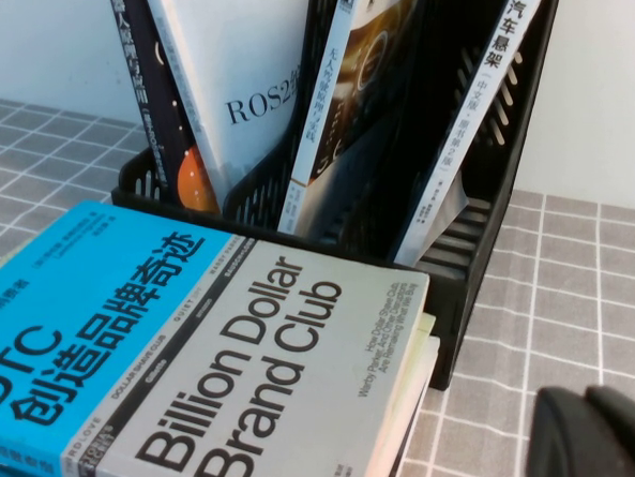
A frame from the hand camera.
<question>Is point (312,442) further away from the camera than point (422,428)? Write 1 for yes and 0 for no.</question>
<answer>0</answer>
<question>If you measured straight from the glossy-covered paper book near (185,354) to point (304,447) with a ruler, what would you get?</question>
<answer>8.0 centimeters</answer>
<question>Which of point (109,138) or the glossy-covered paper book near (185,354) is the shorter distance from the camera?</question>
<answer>the glossy-covered paper book near (185,354)</answer>
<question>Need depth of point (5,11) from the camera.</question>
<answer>71.3 centimeters</answer>
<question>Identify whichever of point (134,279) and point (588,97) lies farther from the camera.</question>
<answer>point (588,97)</answer>
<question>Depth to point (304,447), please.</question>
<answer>27.6 centimeters</answer>
